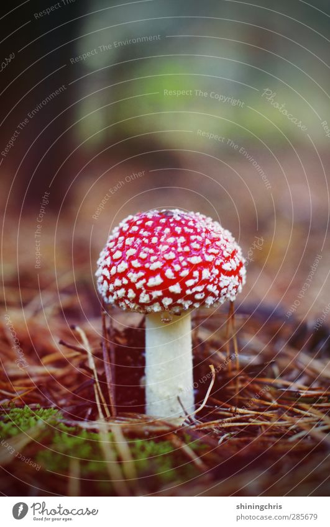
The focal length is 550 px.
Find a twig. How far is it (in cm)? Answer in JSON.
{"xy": [108, 364], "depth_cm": 31.6}
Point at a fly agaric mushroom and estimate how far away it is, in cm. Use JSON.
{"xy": [169, 287], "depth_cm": 26.1}
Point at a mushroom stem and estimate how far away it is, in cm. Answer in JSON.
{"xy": [169, 365], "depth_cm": 29.9}
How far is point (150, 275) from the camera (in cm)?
26.1
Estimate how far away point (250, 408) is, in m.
0.293
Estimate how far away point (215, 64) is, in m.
0.320
